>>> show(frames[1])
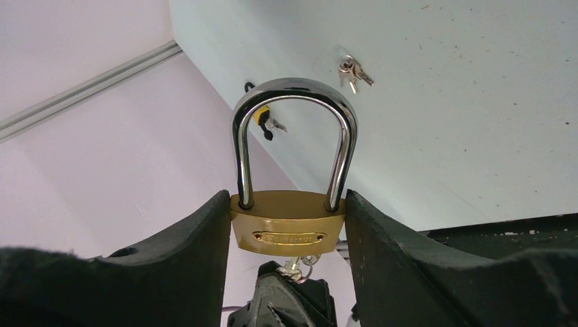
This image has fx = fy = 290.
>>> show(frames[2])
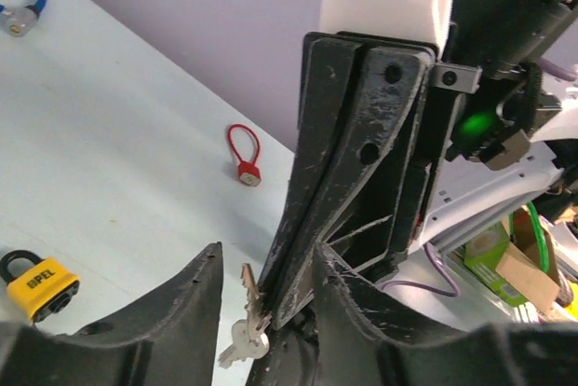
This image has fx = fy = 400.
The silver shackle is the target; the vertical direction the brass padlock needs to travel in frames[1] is up.
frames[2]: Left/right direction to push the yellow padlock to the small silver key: right.
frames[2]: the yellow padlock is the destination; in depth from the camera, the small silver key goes farther
